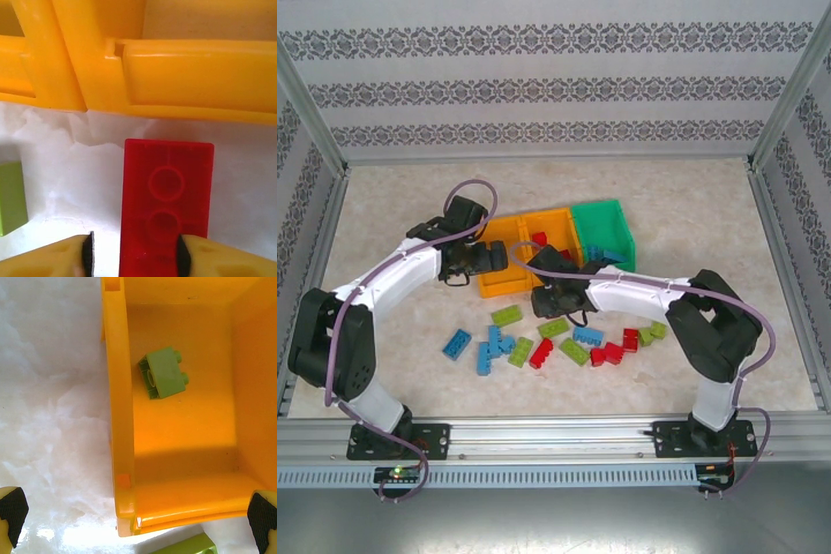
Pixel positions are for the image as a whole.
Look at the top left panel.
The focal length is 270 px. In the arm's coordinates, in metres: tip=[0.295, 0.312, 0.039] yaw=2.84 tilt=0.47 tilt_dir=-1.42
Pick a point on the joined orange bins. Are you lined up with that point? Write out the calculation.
Joined orange bins: pixel (222, 56)
Going straight down, the gripper lands at: (138, 241)
Gap right in the picture ≈ 0.027 m
Gap up in the picture ≈ 0.060 m
Picture right, in the arm's axes = (cos(yaw), sin(yaw)) = (cos(2.84), sin(2.84)) = (-0.955, 0.297)
Picture up, in the arm's axes = (-sin(yaw), cos(yaw)) = (-0.297, -0.955)
Move = gap right × picture right + gap up × picture up = 0.027 × (-0.955, 0.297) + 0.060 × (-0.297, -0.955) = (-0.044, -0.049) m
Goal = tip + move = (0.295, 0.312) + (-0.044, -0.049) = (0.251, 0.263) m
Length of the move = √((-0.044)² + (-0.049)²) = 0.066 m
Lined up (within 0.02 m)? 0.066 ≥ 0.02, so no
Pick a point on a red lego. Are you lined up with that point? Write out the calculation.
Red lego: pixel (167, 185)
Going straight down, the gripper lands at: (138, 241)
Gap right in the picture ≈ 0.010 m
Gap up in the picture ≈ 0.021 m
Picture right, in the arm's axes = (cos(yaw), sin(yaw)) = (cos(2.84), sin(2.84)) = (-0.955, 0.297)
Picture up, in the arm's axes = (-sin(yaw), cos(yaw)) = (-0.297, -0.955)
Move = gap right × picture right + gap up × picture up = 0.010 × (-0.955, 0.297) + 0.021 × (-0.297, -0.955) = (-0.016, -0.017) m
Goal = tip + move = (0.295, 0.312) + (-0.016, -0.017) = (0.279, 0.295) m
Length of the move = √((-0.016)² + (-0.017)²) = 0.023 m
Lined up (within 0.02 m)? 0.023 ≥ 0.02, so no
